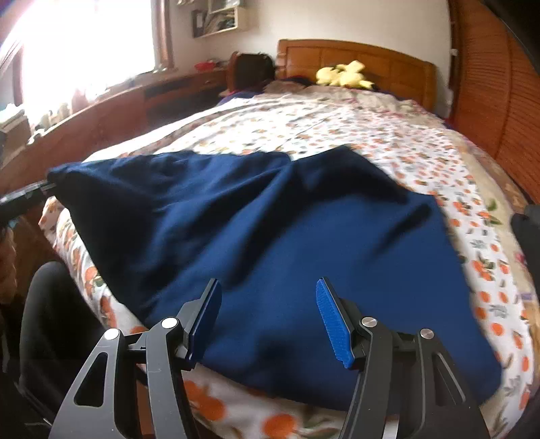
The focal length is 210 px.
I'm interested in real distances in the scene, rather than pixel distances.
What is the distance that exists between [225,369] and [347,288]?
4.42 inches

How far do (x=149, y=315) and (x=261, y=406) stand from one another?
0.117 meters

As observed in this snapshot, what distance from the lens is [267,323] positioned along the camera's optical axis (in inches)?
5.46

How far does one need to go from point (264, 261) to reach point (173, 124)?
881 millimetres

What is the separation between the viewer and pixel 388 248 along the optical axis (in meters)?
0.183

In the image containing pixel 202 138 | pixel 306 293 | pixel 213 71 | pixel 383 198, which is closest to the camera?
pixel 306 293

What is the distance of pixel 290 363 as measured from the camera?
0.386 feet

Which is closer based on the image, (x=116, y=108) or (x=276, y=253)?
(x=276, y=253)

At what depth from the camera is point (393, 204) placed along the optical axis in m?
0.246

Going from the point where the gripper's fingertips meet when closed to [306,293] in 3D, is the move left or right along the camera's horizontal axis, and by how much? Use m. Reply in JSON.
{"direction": "right", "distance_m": 0.026}

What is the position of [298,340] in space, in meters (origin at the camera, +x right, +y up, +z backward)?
(0.019, -0.077, -0.128)

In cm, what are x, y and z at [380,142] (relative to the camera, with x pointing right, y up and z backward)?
(31.5, 24.9, -49.8)

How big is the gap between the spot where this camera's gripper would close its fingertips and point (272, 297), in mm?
28

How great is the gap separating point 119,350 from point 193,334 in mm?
31

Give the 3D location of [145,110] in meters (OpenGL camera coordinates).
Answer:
(-0.841, 0.799, -1.033)

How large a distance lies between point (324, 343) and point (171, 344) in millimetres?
105

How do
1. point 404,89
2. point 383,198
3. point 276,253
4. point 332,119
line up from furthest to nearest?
1. point 404,89
2. point 332,119
3. point 383,198
4. point 276,253

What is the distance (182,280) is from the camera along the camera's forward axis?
166mm

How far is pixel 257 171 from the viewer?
317 millimetres

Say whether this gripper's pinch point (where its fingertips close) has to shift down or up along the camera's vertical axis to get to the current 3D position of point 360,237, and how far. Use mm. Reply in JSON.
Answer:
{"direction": "up", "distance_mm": 28}

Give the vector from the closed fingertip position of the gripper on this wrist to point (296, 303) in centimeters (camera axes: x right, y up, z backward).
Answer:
(1.8, -1.9, -1.9)

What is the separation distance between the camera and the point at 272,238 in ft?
0.638

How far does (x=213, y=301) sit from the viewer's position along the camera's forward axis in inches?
3.91

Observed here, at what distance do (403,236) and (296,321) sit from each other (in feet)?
0.499

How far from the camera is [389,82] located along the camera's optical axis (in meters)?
1.209

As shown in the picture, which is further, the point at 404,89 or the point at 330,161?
the point at 404,89

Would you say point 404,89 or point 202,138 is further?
point 404,89
